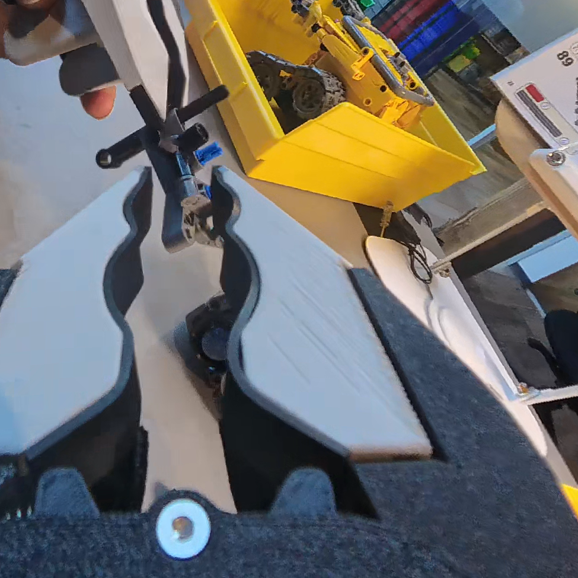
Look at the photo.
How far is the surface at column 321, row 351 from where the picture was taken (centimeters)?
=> 8.2 cm.
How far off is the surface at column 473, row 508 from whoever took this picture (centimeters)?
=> 6.8 cm.
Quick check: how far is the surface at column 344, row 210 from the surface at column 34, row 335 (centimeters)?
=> 44.4 cm.
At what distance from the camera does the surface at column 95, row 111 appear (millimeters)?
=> 188 mm.
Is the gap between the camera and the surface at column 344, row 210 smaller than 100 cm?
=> Yes.
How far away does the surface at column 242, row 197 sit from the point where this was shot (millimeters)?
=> 116 mm.
